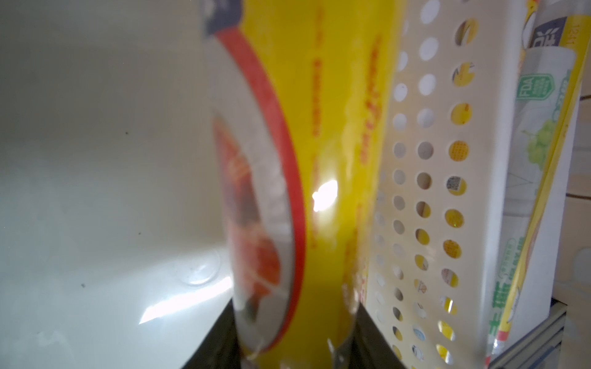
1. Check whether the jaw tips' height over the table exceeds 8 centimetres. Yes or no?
No
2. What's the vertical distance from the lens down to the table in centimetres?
12.2 centimetres
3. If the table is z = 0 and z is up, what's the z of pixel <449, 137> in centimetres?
6.0 centimetres
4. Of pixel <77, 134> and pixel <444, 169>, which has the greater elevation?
Pixel <444, 169>
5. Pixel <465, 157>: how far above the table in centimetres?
6.6 centimetres
